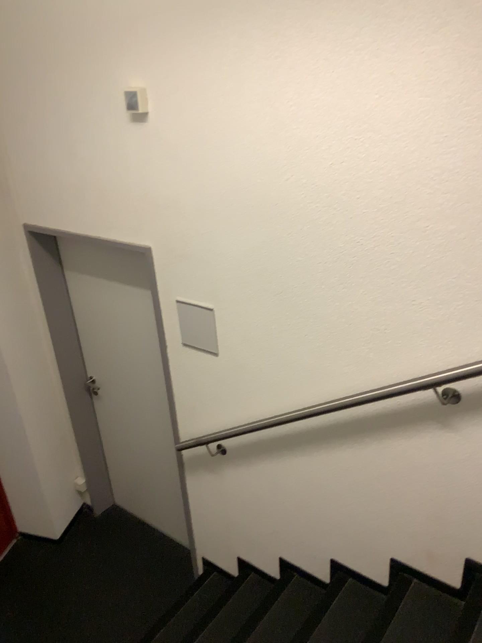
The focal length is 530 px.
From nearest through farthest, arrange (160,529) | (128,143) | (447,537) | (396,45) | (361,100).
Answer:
(396,45) < (361,100) < (447,537) < (128,143) < (160,529)

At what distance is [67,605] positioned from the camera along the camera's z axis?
118 inches

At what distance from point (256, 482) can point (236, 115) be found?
1.59 metres

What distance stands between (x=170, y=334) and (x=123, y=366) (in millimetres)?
767

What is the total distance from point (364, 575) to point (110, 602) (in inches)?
60.9

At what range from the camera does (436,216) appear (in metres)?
1.49

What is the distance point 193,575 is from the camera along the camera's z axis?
3035 millimetres

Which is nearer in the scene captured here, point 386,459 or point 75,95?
point 386,459

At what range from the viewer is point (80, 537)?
3441mm

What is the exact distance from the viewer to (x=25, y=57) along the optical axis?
235cm

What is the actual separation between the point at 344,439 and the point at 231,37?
146 centimetres

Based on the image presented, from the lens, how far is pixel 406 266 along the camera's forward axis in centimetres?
160

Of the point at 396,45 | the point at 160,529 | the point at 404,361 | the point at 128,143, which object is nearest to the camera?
the point at 396,45

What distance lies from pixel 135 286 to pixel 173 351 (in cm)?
46

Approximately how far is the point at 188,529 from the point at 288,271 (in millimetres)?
1781

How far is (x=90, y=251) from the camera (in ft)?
9.29

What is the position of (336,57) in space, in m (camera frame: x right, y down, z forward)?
(0.27, -0.72, 1.50)

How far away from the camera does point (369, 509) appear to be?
2.07m

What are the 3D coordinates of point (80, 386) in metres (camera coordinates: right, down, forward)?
(-0.99, 0.45, 3.29)

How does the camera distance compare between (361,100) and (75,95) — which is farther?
(75,95)

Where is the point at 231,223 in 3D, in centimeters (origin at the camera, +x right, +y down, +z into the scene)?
(-3, -34, 196)

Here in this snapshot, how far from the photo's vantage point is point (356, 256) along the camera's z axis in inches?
66.9

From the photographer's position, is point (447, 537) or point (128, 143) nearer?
point (447, 537)
